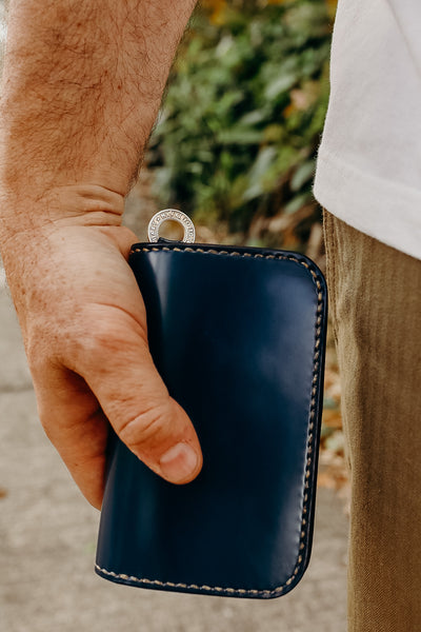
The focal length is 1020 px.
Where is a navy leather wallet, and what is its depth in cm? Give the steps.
Pixel: (235, 418)
Edges: (203, 592), (247, 248)
Apparent span = √((247 - 203)² + (592 - 248)²) = 347 px
Real span ≈ 15.0 cm
Depth = focal length × real span / apparent span = 1020 × 15.0 / 347 = 44.1 cm
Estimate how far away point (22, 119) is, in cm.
44.8
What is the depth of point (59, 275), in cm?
42.9
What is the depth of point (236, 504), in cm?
43.9
